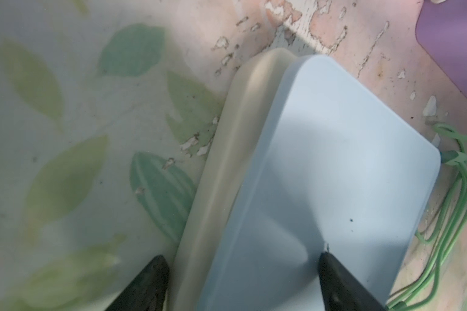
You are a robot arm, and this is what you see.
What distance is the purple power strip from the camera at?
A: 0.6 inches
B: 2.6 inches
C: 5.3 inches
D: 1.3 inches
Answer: C
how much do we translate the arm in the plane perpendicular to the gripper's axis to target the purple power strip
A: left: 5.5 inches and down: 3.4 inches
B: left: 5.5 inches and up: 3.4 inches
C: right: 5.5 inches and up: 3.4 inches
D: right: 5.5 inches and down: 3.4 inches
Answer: C
